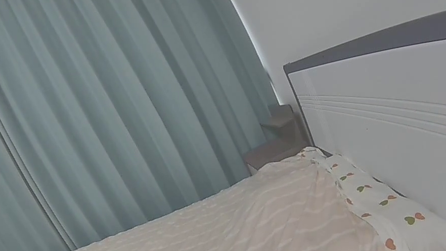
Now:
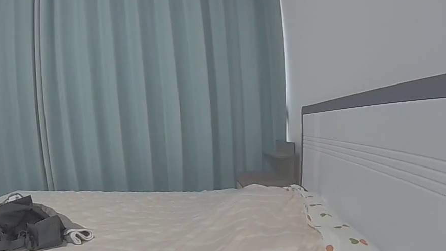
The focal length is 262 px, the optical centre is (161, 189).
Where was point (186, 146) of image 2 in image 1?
[183, 151]
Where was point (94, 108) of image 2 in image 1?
[78, 154]
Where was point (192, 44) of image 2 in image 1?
[145, 48]
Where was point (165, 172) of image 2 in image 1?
[174, 185]
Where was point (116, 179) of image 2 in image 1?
[129, 212]
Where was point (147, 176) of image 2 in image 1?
[157, 196]
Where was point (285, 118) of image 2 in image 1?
[269, 82]
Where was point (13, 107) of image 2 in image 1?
[1, 185]
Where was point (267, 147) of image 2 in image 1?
[262, 118]
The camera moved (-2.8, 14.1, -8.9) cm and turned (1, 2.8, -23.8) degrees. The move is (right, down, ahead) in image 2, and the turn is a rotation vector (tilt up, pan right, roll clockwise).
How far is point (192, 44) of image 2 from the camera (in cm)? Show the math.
Match in image 1: (145, 48)
Lens distortion: too large to triangulate
Depth ≈ 158.9 cm
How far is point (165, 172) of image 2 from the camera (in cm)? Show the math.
Match in image 1: (174, 185)
Lens distortion: small
Corrected for the turn = (174, 185) rotated by (-1, -2.8, 23.8) degrees = (161, 192)
Disparity in y = 192 - 172 = 20 px
Pixels from centre = 192 - 189 = 3 px
Depth = (focal length × move down - pixels from centre × move ahead) / disparity = (262 × 14.1 - 3 × (-8.9)) / 20 = (3694.2 - (-26.7)) / 20 = 3720.9 / 20 = 186.0 cm
